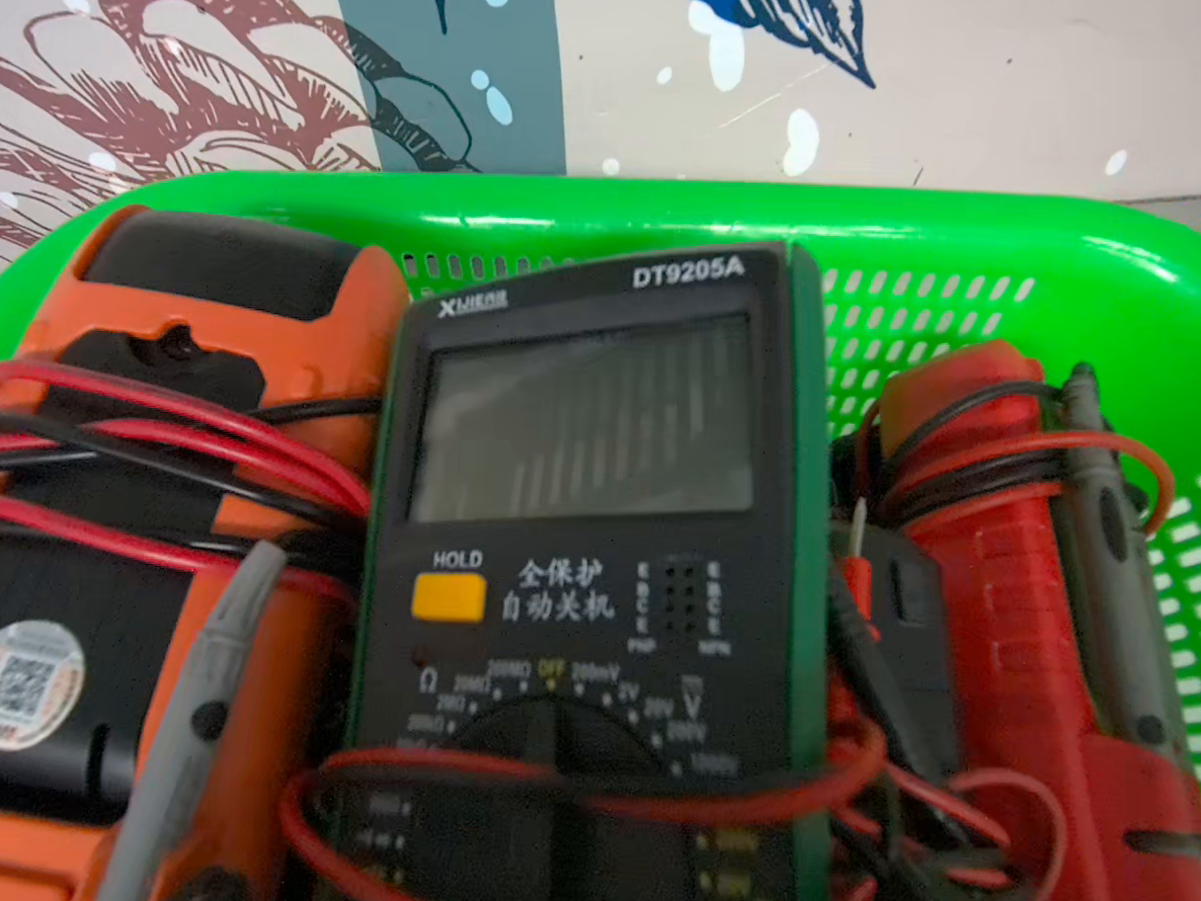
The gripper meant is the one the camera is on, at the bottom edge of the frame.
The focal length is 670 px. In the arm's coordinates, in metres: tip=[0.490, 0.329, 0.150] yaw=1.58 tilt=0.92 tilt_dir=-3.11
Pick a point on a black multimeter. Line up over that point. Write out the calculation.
Black multimeter: at (598, 573)
Spot straight below the gripper: (563, 900)
Error right in the picture ≈ 0.006 m
Error up in the picture ≈ 0.043 m
Picture right, in the arm's axes = (cos(yaw), sin(yaw)) = (cos(1.58), sin(1.58)) = (-0.009, 1.000)
Picture up, in the arm's axes = (-sin(yaw), cos(yaw)) = (-1.000, -0.009)
Move = error right * picture right + error up * picture up = 0.006 * (-0.009, 1.000) + 0.043 * (-1.000, -0.009) = (-0.043, 0.006) m
Goal = tip + move = (0.490, 0.329) + (-0.043, 0.006) = (0.447, 0.335) m
Distance to move = sqrt((-0.043)^2 + 0.006^2) = 0.043 m
Lined up already (within 0.02 m)? 0.043 >= 0.02, so no
